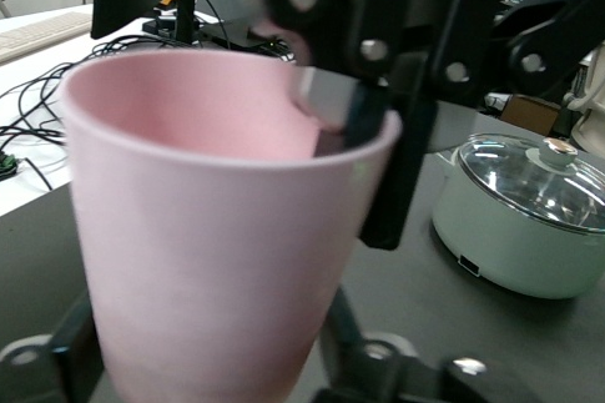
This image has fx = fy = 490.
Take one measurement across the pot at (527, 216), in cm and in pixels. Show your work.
Actual size ≈ 21.5 cm
Edges: (532, 294), (543, 140)
Apparent size = sqrt((543 - 532)^2 + (294 - 140)^2) = 154 px
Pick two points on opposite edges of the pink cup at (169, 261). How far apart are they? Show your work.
Actual size ≈ 9.6 cm
Edges: (117, 392), (253, 55)
Apparent size = sqrt((253 - 117)^2 + (392 - 55)^2) = 363 px
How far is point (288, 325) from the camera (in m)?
0.108
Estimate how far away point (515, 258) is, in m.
0.630
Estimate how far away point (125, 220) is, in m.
0.091
